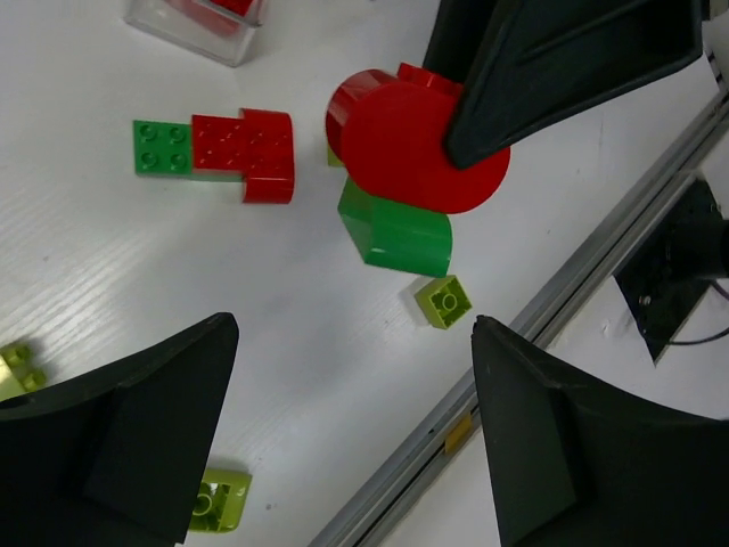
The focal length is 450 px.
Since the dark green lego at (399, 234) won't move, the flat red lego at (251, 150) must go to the right in the image to meet it.
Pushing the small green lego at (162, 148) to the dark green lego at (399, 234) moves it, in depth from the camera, closer
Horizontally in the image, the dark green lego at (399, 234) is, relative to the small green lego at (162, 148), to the right.
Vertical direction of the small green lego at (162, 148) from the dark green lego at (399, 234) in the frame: up
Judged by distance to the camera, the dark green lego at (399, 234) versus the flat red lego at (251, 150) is closer.
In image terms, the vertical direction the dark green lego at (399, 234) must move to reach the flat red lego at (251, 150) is up.
